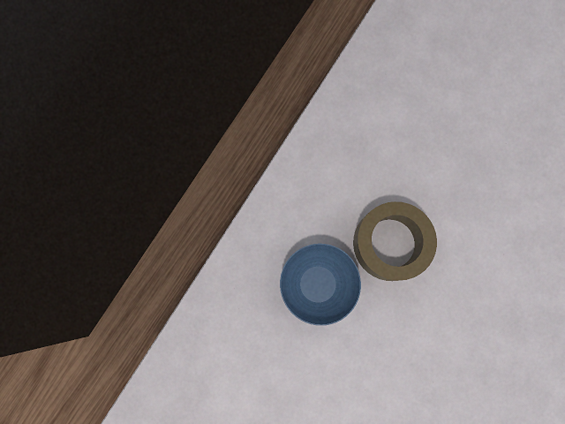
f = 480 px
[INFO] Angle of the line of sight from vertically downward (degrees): 9 deg
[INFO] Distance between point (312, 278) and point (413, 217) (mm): 178 mm
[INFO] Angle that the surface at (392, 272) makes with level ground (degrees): 0 deg
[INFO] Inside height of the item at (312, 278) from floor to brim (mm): 47 mm
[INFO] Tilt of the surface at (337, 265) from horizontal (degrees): 45 deg
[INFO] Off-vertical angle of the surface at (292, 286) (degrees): 46 deg
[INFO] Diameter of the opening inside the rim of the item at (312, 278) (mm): 114 mm
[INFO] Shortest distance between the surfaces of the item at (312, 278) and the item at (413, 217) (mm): 14 mm
